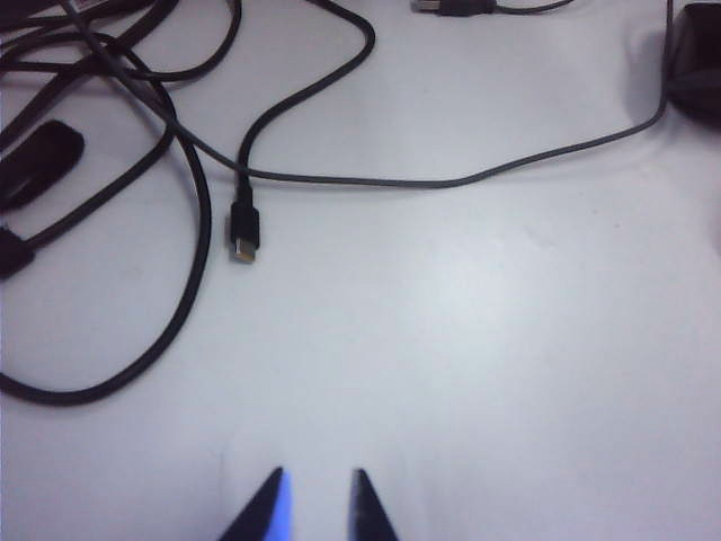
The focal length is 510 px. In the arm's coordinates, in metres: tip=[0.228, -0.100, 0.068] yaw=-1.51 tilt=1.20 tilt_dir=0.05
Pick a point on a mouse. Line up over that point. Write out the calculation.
Mouse: pixel (694, 70)
Going straight down, the gripper lands: below the image
Error right in the image: about 0.152 m
Error up in the image: about 0.186 m
Image right, in the arm's axes = (cos(yaw), sin(yaw)) = (cos(-1.51), sin(-1.51)) = (0.061, -0.998)
Image up, in the arm's axes = (-sin(yaw), cos(yaw)) = (0.998, 0.061)
Move = error right * image right + error up * image up = 0.152 * (0.061, -0.998) + 0.186 * (0.998, 0.061) = (0.195, -0.140) m
New position = tip + move = (0.228, -0.100) + (0.195, -0.140) = (0.423, -0.240) m
Length of the move = sqrt(0.195^2 + (-0.140)^2) = 0.240 m
Lined up before moving (within 0.02 m)? 0.240 >= 0.02, so no
